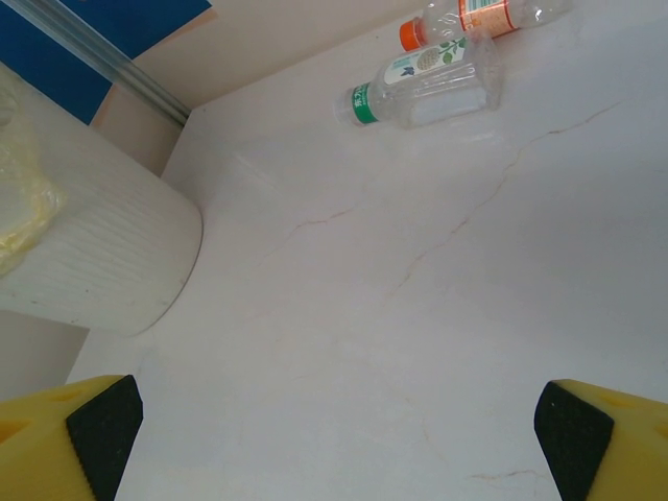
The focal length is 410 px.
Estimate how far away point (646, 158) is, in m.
0.269
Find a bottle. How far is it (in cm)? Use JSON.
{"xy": [446, 80], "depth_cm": 35.0}
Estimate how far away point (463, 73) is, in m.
0.338
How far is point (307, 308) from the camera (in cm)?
39.2
